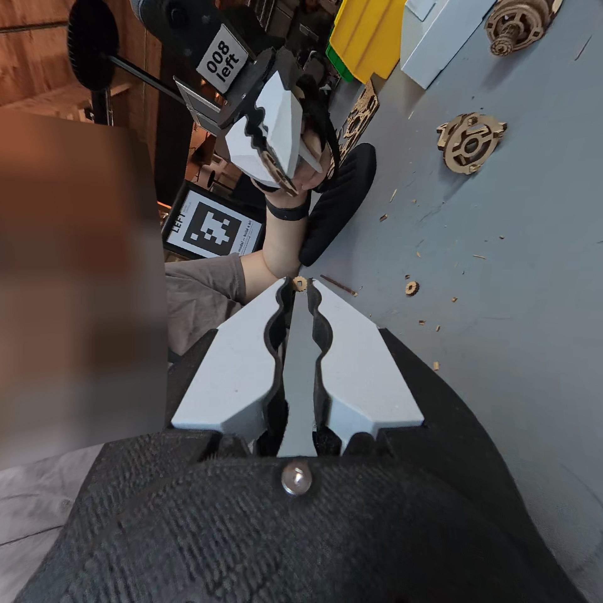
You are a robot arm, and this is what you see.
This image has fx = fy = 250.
**Question:** pixel x=9, y=543 further than 100 mm from cam
Write 1 for yes and 0 for no.
**Answer:** 1

**Question:** pixel x=364, y=259 further than 400 mm from cam
Write 1 for yes and 0 for no.
**Answer:** 0

**Question:** pixel x=431, y=437 further than 120 mm from cam
Write 1 for yes and 0 for no.
**Answer:** 0

**Question:** pixel x=192, y=327 further than 910 mm from cam
Write 1 for yes and 0 for no.
**Answer:** 0

**Question:** pixel x=38, y=94 further than 5900 mm from cam
Write 1 for yes and 0 for no.
**Answer:** 0

**Question:** pixel x=283, y=101 further than 310 mm from cam
Write 1 for yes and 0 for no.
**Answer:** 0

**Question:** What depth does the camera see pixel x=572, y=464 at?
**Answer:** Maybe 76 mm.

